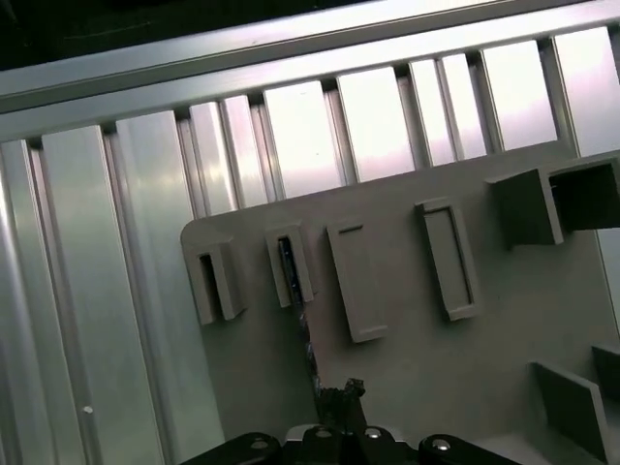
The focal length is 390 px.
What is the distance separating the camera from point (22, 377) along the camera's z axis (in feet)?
0.641

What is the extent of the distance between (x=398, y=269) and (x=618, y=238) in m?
0.122

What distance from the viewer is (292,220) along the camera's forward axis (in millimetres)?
194

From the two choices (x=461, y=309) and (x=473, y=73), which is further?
(x=473, y=73)

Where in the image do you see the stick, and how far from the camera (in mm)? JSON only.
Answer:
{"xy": [302, 325], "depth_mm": 182}

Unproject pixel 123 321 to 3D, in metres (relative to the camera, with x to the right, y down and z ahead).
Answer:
(-0.095, 0.043, 0.196)

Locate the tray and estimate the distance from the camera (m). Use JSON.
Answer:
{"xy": [417, 359], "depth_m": 0.194}

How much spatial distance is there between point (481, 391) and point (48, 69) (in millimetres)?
278

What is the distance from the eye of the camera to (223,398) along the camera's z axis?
0.193 m

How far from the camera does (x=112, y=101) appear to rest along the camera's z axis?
0.198 metres

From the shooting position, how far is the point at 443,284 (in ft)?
0.608

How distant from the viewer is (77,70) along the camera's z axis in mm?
197

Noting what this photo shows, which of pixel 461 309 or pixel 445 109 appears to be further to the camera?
pixel 445 109

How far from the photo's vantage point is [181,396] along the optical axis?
0.643 feet

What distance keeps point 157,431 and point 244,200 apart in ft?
0.420

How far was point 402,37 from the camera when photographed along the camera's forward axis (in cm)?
20.3

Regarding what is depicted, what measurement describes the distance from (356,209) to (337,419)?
9.9 cm

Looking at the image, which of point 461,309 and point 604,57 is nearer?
point 461,309

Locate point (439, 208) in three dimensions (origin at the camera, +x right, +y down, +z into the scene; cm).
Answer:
(6.3, -1.4, 18.5)
